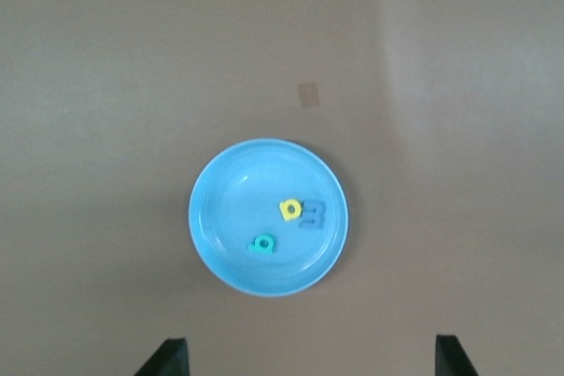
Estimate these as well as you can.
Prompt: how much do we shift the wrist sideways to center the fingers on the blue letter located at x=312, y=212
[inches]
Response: Left 1.0in.

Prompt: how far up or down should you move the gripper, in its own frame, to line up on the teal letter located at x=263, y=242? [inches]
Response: Down 1.7in.

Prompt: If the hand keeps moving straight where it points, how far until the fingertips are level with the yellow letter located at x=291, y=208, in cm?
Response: 36.8cm.

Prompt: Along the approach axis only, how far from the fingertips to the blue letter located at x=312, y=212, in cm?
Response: 36.7cm.

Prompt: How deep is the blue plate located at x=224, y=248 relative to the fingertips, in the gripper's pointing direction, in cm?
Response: 37.3cm.

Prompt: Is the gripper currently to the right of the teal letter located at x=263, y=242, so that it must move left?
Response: Yes.

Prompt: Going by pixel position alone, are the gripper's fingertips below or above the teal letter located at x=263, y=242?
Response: Below.

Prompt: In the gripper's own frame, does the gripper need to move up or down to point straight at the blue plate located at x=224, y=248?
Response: Down.

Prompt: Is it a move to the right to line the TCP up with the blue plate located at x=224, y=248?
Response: No.

